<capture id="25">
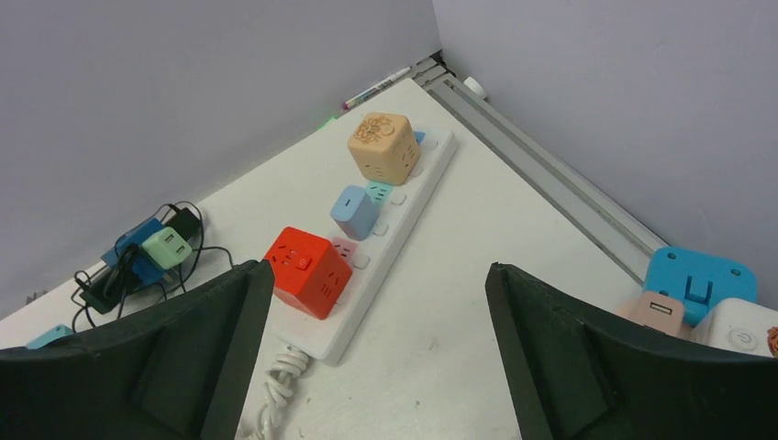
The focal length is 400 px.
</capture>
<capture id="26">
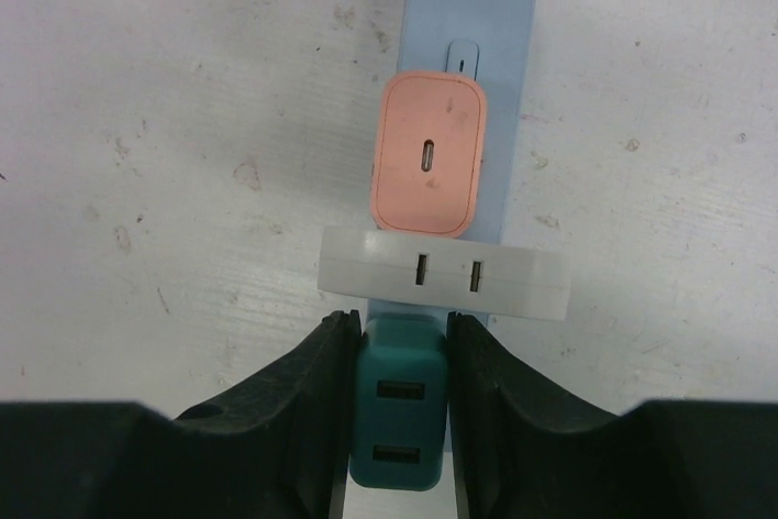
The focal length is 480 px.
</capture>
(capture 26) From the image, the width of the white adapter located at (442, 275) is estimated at 0.6 inches.
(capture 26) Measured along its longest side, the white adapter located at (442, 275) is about 2.4 inches.
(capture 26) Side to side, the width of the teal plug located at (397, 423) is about 0.9 inches.
